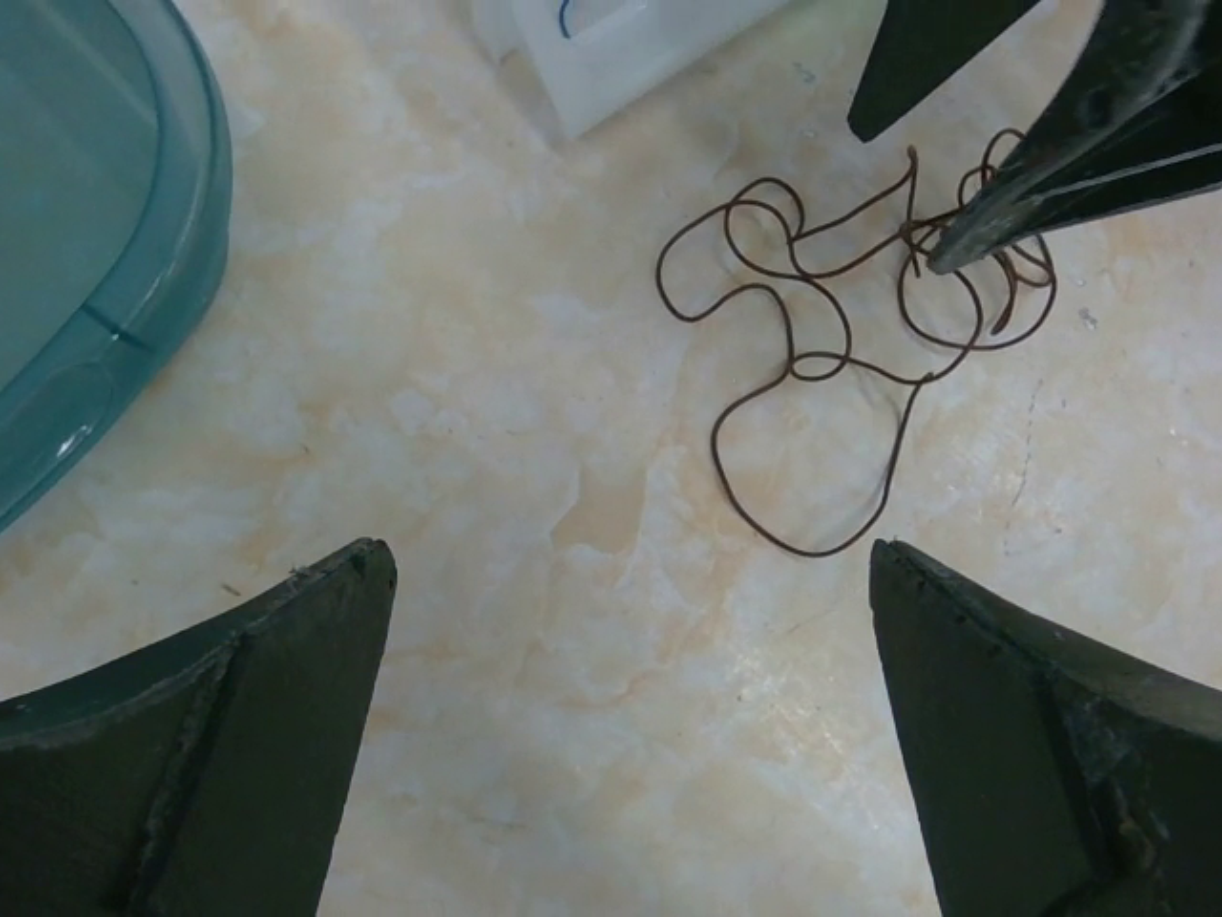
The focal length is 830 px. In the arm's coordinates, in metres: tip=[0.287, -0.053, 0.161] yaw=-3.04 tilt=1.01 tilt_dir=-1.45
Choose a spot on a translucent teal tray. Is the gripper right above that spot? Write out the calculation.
Translucent teal tray: at (21, 161)
Going straight down, the gripper lands at: (641, 572)
Error right in the picture ≈ -0.232 m
Error up in the picture ≈ 0.152 m
Picture right, in the arm's axes = (cos(yaw), sin(yaw)) = (cos(-3.04), sin(-3.04)) = (-0.995, -0.101)
Picture up, in the arm's axes = (-sin(yaw), cos(yaw)) = (0.101, -0.995)
Move = error right × picture right + error up × picture up = -0.232 × (-0.995, -0.101) + 0.152 × (0.101, -0.995) = (0.246, -0.128) m
Target = tip + move = (0.287, -0.053) + (0.246, -0.128) = (0.533, -0.181) m
Length of the move = √(0.246² + (-0.128)²) = 0.277 m
Lined up (within 0.02 m)? 0.277 ≥ 0.02, so no
